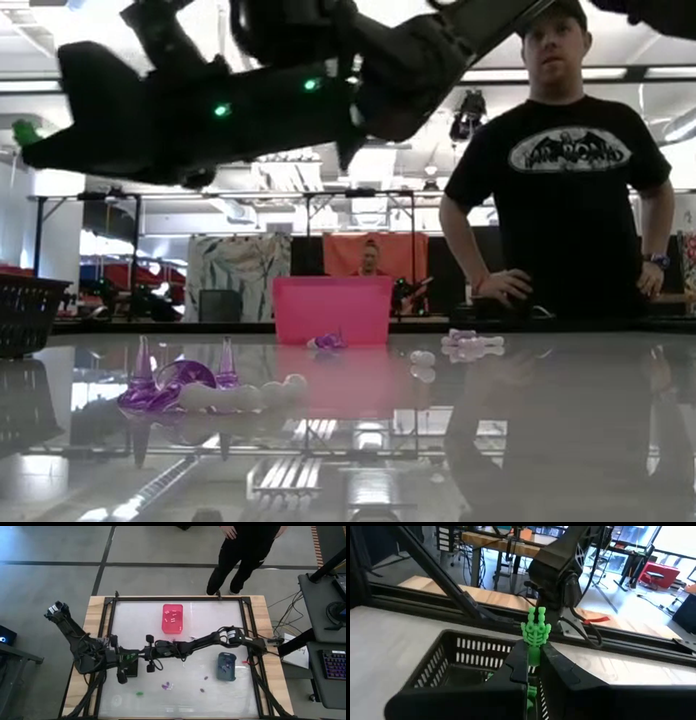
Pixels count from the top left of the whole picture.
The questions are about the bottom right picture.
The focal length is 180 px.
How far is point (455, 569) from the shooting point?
2.67m

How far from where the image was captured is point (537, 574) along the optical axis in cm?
30.4

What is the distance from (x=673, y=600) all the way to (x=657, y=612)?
836mm

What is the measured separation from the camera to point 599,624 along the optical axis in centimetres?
44.3

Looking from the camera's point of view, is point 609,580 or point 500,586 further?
point 609,580

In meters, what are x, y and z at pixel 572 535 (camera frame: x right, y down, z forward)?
(0.084, -0.144, 0.291)

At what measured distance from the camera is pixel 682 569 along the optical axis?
338.4cm

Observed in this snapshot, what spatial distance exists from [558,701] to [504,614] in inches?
13.36

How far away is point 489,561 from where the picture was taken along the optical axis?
10.224 ft

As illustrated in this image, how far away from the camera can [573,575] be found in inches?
11.48

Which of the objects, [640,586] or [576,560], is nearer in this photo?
[576,560]

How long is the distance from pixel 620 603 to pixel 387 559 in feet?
12.12

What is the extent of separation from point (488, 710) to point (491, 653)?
21.4 cm

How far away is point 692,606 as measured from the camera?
2.57 meters

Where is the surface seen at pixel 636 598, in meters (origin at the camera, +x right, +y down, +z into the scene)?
(2.190, -0.446, 3.335)

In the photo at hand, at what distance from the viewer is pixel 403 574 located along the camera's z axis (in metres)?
2.18

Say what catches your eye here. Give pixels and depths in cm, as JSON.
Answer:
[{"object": "black slatted basket", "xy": [452, 660], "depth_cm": 24.5}, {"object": "black frame rail", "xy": [485, 612], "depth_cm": 33.8}]
